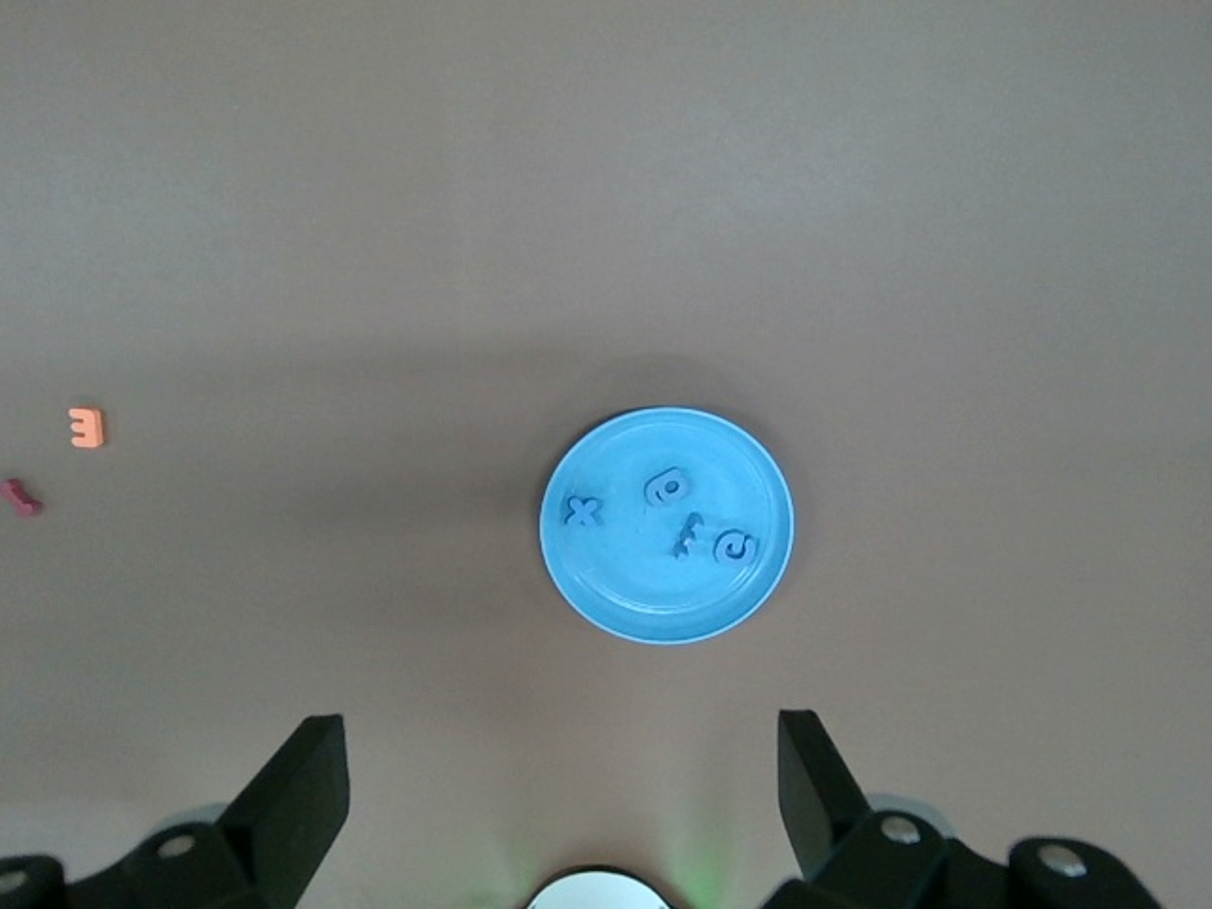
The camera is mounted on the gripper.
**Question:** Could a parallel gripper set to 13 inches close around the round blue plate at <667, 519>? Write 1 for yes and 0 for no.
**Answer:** 1

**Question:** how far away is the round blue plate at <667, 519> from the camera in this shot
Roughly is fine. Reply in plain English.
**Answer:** In camera coordinates, the round blue plate at <667, 519> has a depth of 23 inches.

